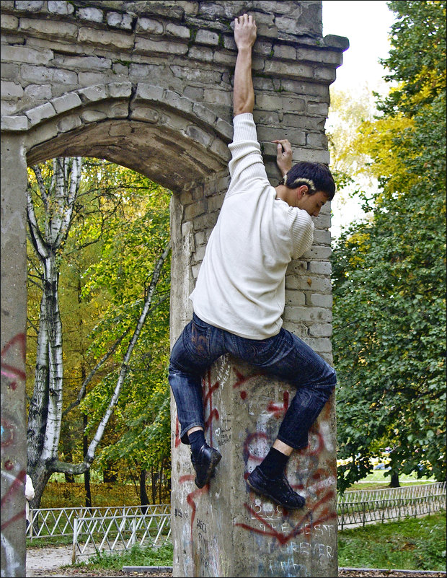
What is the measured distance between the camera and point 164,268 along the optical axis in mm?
13805

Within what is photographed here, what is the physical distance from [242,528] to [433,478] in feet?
21.0

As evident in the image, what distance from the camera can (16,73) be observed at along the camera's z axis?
14.8 feet

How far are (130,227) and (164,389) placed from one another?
3.11m

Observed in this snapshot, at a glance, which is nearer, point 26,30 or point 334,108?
point 26,30

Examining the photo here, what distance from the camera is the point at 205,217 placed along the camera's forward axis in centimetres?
550

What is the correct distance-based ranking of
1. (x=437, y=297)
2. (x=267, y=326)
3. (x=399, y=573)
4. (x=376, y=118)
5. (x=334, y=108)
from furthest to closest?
(x=334, y=108)
(x=376, y=118)
(x=437, y=297)
(x=399, y=573)
(x=267, y=326)

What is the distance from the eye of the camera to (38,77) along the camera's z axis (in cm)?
456

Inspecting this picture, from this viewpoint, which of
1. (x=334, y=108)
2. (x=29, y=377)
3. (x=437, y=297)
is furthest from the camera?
(x=334, y=108)

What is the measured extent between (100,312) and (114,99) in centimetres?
1229

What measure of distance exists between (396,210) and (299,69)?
647 centimetres

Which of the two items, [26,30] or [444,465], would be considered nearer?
[26,30]

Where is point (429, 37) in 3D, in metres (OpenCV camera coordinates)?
(3.45, -4.21, 11.88)

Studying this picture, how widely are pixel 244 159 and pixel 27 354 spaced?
1301cm

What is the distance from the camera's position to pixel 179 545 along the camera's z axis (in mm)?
5309

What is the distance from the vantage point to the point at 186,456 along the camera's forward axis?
5.39 m

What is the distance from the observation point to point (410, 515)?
50.3 feet

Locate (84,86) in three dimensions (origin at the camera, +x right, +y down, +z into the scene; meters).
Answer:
(-0.92, -1.33, 4.68)

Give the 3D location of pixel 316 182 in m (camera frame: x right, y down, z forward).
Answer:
(0.62, -0.71, 4.75)

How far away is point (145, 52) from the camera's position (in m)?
4.85

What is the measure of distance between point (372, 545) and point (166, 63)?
913 cm

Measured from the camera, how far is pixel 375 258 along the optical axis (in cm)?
1088

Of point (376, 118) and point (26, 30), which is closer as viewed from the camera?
point (26, 30)
